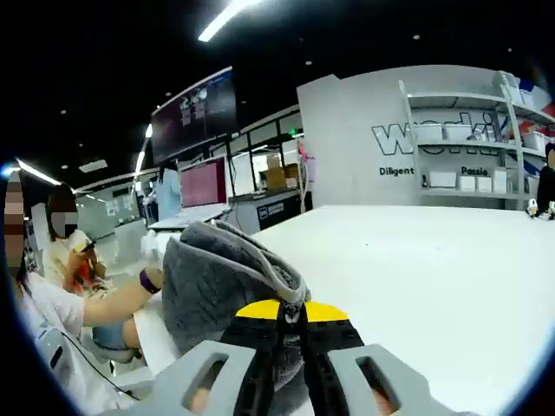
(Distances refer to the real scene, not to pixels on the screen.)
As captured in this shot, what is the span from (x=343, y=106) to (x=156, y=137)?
2.484 m

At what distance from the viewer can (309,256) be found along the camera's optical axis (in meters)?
0.515

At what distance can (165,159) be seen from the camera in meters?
0.754

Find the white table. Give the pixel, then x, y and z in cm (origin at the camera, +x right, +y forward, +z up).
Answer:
[416, 269], at (29.2, 33.5, -11.9)

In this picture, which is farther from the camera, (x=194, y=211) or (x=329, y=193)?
(x=329, y=193)

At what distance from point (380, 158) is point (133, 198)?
19.970 feet

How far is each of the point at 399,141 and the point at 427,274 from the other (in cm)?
243.5

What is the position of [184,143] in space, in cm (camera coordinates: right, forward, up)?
(-48.4, 70.5, 34.1)

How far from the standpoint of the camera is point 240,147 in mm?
4528

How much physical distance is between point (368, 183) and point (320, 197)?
2.575ft

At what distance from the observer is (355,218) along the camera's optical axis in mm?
820

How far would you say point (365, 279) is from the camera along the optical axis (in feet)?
1.154

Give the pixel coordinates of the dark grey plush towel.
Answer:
[216,277]

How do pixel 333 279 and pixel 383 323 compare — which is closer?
pixel 383 323

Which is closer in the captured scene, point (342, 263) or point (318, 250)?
point (342, 263)

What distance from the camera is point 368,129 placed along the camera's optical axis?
224.5 cm

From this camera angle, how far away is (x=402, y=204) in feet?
7.421

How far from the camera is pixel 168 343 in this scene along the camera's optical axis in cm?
20.7

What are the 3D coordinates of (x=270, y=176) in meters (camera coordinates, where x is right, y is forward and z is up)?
(-0.350, 3.395, 0.762)
